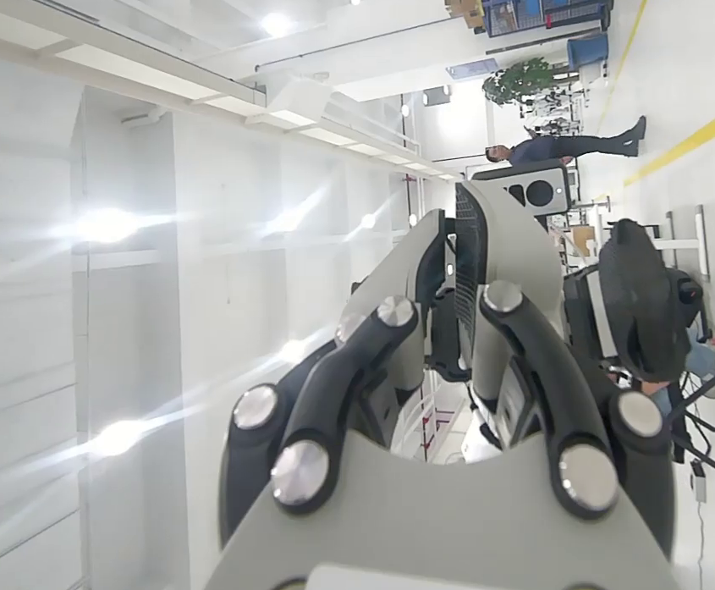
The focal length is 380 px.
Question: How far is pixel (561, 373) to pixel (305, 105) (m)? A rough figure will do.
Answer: 6.0 metres.

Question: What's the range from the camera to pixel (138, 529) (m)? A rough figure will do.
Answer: 4.9 metres.

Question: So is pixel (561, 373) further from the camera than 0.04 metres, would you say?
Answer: Yes.

